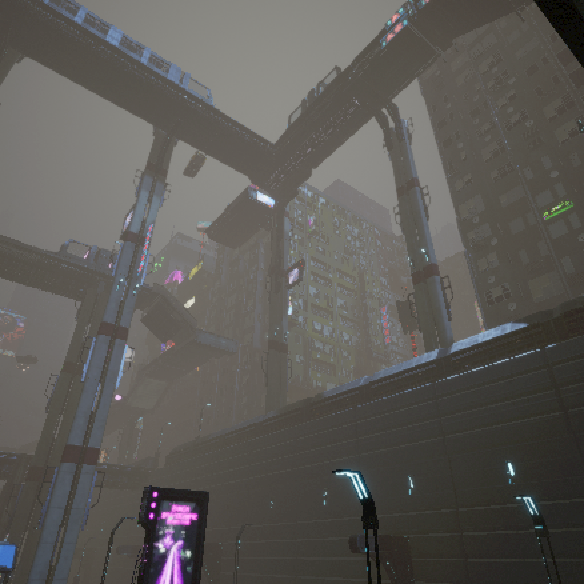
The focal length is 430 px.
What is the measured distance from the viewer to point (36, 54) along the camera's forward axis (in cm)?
3715

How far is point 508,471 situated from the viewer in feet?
62.9

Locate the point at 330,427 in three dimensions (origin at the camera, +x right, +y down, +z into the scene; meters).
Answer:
(2.52, 8.83, 28.79)

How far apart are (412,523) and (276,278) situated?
29.3 m

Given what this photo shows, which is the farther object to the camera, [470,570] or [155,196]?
[155,196]

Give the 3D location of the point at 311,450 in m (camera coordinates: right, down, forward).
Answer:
(1.32, 10.56, 29.59)

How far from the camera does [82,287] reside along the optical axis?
47374mm

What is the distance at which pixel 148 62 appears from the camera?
39.9 metres

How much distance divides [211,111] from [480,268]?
3019 centimetres

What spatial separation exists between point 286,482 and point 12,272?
34.6m

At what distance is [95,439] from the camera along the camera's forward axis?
30.3 meters

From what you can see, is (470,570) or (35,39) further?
(35,39)

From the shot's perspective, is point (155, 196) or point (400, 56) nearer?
point (400, 56)

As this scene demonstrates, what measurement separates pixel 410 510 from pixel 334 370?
41.8 metres

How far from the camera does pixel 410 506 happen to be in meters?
22.6

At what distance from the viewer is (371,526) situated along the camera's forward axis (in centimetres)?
929

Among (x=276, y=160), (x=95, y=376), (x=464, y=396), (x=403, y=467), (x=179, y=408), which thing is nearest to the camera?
(x=464, y=396)

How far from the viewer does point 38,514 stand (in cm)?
3538

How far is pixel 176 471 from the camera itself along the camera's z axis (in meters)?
44.4

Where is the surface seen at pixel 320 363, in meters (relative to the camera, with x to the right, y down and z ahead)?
(4.26, 10.35, 63.95)

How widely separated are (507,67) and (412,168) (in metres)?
14.4

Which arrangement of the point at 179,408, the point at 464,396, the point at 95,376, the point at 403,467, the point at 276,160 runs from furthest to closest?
the point at 179,408 → the point at 276,160 → the point at 95,376 → the point at 403,467 → the point at 464,396

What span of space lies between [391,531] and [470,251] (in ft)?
75.1
